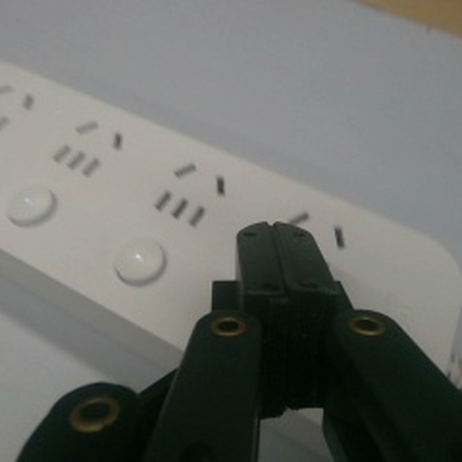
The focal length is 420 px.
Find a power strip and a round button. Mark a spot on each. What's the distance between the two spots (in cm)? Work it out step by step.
Power strip: at (97, 203), depth ≈ 13.4 cm
Round button: at (141, 256), depth ≈ 12.3 cm
Difference in the image plane ≈ 2.3 cm
Depth difference = 13.4 − 12.3 = 1.1 cm
Distance = √(difference in the image plane² + depth difference²) = √(2.3² + 1.1²) = 2.5 cm
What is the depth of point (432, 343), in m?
0.114
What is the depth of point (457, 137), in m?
0.198
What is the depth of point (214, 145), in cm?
19.1
